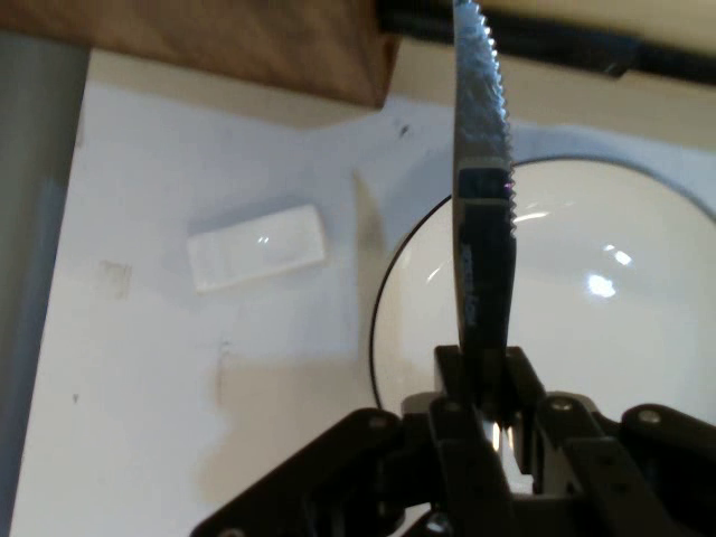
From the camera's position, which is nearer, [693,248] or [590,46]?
[590,46]

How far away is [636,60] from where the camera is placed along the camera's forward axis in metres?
0.28

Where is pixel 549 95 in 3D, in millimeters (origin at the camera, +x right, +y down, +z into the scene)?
(101, -91, 358)

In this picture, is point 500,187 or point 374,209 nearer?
point 500,187

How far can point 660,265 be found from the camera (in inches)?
13.36

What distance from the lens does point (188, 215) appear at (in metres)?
0.38

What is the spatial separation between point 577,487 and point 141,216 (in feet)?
1.07

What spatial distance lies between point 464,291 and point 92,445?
0.29 meters

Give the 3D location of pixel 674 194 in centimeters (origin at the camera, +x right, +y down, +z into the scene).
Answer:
(15.3, -3.6, 33.2)

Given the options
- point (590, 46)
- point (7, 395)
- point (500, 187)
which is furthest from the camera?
point (7, 395)

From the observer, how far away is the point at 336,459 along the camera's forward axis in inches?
4.75

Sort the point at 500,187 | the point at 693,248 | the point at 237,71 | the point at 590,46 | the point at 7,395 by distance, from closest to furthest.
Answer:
the point at 500,187, the point at 590,46, the point at 693,248, the point at 237,71, the point at 7,395

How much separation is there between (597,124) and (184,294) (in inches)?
9.47

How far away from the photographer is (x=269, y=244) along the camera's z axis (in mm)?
358

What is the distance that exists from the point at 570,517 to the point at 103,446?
0.33 meters

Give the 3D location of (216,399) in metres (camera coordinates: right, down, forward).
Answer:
(-0.078, 0.073, 0.373)

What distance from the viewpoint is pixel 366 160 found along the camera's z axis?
1.213 ft

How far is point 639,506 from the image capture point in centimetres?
9.7

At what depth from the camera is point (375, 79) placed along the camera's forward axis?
0.33 metres

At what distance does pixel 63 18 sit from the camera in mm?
350

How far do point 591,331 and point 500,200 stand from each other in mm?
213

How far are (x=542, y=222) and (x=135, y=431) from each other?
247mm

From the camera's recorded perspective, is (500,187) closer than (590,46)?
Yes
